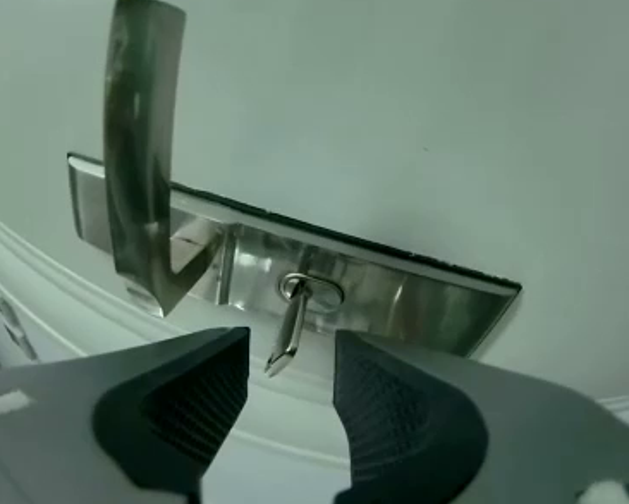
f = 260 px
<question>Looking at this photo, what's the depth of the surface at x=389, y=217 in cm? Tell me briefly.</question>
<answer>The depth at the surface at x=389, y=217 is 12.7 cm.</answer>
<question>Can you estimate how far the metal lock plate at x=306, y=264 is from the surface at x=366, y=324 in cm? Use a full sentence. Answer 'None' if you can't see it.</question>
<answer>A string stretched from the surface at x=366, y=324 to the metal lock plate at x=306, y=264 would measure 5.5 cm.</answer>
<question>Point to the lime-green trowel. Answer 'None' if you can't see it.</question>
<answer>None</answer>
<question>For this image, determine the depth of the lever handle. Use cm. Use a full sentence. Answer 'None' if you can't see it.</question>
<answer>Seen from the camera, the lever handle lies at a depth of 7.1 cm.</answer>
